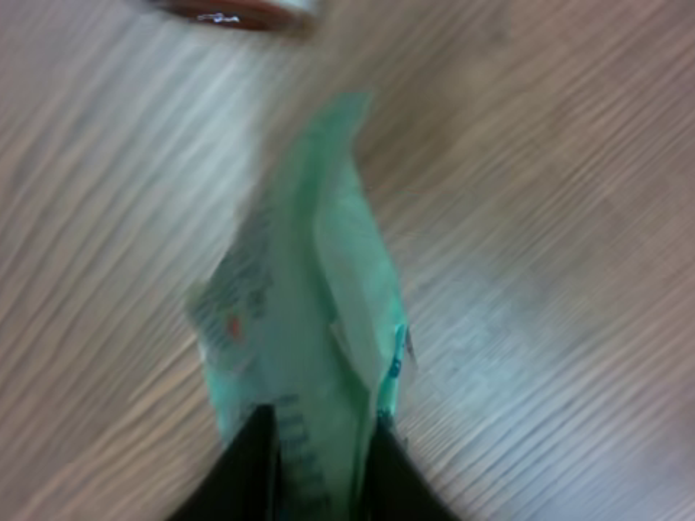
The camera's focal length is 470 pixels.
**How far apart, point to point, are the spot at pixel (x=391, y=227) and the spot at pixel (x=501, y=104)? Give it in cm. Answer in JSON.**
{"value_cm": 7.9}

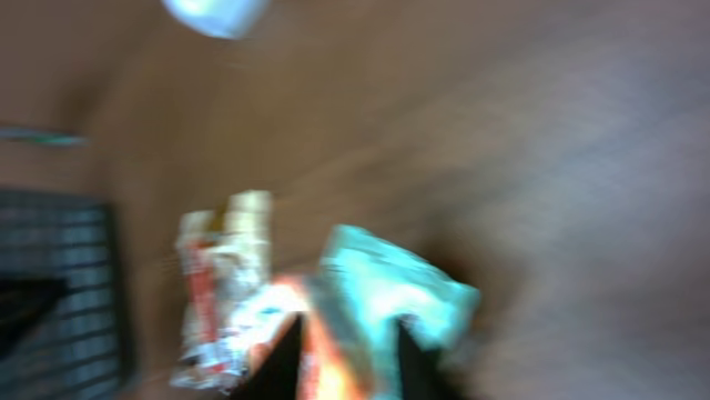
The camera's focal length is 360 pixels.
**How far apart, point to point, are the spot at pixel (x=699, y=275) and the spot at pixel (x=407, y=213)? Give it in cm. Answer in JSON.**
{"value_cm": 17.6}

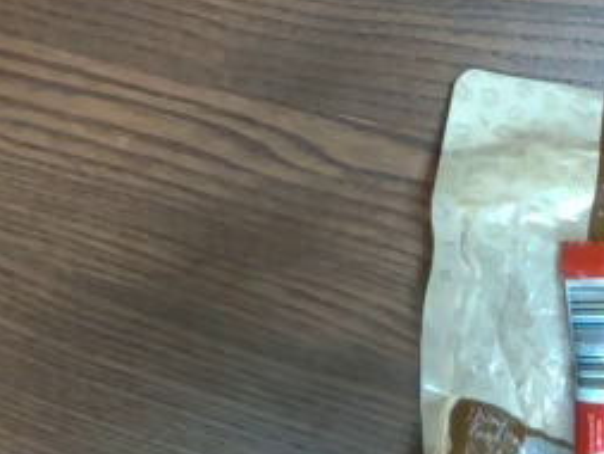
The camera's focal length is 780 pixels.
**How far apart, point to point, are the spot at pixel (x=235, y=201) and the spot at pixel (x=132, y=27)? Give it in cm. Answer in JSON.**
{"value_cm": 6.7}

